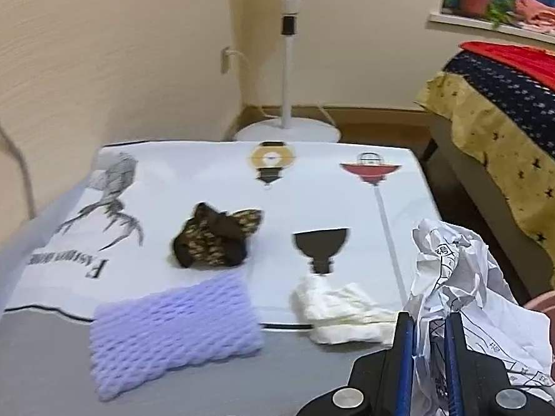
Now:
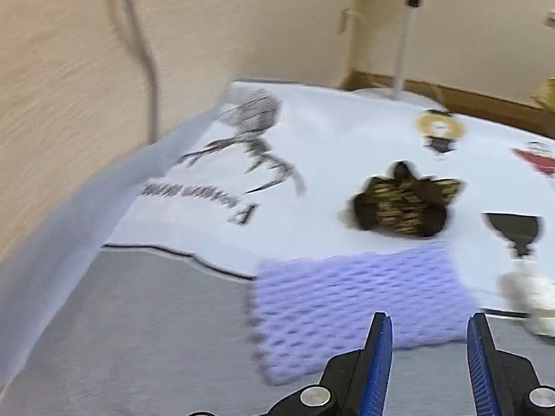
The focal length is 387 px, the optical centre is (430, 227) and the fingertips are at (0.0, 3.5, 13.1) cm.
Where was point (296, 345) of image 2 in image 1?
[113, 369]
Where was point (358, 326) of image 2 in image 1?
[156, 349]
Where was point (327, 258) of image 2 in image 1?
[145, 296]
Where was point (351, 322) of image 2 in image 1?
[151, 347]
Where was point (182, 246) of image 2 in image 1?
[51, 302]
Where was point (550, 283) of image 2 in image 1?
[325, 293]
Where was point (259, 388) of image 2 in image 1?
[97, 404]
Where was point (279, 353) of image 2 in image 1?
[102, 376]
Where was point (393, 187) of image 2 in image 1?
[196, 227]
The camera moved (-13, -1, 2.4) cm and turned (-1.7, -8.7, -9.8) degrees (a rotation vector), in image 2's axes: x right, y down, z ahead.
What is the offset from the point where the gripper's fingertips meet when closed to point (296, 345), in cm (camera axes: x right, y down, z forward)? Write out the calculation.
In image 1: (113, 369)
Lens distortion: too large to triangulate
Depth ≈ 20.3 cm
Right of the camera ≈ -7.6 cm
Down from the camera ≈ 6.7 cm
From the fingertips = (right, down, depth) − fingertips = (-7.6, 6.7, 20.3) − (0.0, 3.5, 13.1) = (-7.6, 3.2, 7.2) cm
Between the fingers? no
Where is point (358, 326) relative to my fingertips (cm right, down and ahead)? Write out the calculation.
In image 1: (156, 349)
Lens distortion: too large to triangulate
Depth ≈ 22.2 cm
Right of the camera ≈ -4.3 cm
Down from the camera ≈ 5.8 cm
From the fingertips = (right, down, depth) − fingertips = (-4.3, 5.8, 22.2) − (0.0, 3.5, 13.1) = (-4.3, 2.3, 9.1) cm
Between the fingers? no
